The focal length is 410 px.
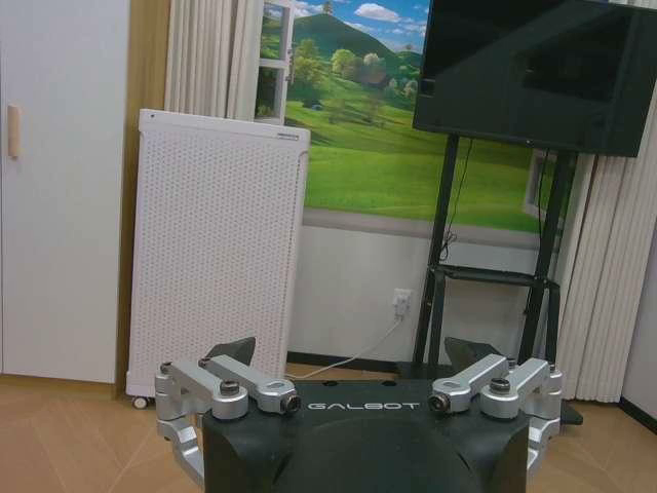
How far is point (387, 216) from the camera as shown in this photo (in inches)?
75.34

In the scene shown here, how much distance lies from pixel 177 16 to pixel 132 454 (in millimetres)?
1620

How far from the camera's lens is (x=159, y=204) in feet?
4.439

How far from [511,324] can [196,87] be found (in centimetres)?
182.8

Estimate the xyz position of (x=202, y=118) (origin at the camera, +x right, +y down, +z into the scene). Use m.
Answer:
(-0.416, -0.434, 1.302)

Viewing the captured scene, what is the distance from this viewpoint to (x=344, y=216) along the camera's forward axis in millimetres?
1909

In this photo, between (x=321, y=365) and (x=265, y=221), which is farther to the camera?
(x=321, y=365)

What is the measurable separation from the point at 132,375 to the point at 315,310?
850 millimetres

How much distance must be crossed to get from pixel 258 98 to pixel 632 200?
1735mm

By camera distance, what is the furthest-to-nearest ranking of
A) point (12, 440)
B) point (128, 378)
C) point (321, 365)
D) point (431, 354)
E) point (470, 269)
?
point (321, 365) → point (470, 269) → point (431, 354) → point (128, 378) → point (12, 440)

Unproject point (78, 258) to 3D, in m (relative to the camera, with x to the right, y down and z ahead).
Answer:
(-0.885, 0.021, 1.403)

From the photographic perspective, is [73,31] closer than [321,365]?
Yes

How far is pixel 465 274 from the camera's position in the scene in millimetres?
1720

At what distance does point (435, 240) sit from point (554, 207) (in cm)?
56.5

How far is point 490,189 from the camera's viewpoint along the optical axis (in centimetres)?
190.4

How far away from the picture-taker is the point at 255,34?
1661 mm

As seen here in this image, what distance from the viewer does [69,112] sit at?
1327 mm

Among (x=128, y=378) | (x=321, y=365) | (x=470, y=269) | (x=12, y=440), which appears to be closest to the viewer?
(x=12, y=440)

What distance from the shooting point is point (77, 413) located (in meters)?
1.399

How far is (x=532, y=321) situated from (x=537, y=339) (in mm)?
150

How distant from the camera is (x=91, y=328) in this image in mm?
1445

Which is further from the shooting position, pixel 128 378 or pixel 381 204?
pixel 381 204

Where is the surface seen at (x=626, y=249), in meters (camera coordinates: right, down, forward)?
(1.340, -0.015, 1.813)
